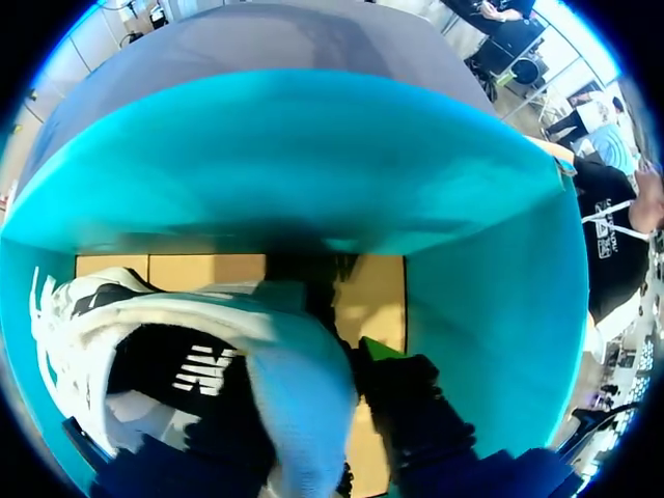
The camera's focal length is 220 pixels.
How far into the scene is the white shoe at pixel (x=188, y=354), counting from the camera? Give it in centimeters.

Approximately 9.5 cm

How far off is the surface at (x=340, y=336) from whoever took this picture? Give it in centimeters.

Approximately 15.3 cm

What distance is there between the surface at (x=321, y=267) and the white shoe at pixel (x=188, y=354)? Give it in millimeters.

Approximately 107 mm

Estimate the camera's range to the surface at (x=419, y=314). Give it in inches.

Approximately 5.5 in

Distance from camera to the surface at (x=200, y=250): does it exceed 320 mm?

No

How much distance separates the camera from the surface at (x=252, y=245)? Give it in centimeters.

Approximately 12.8 cm

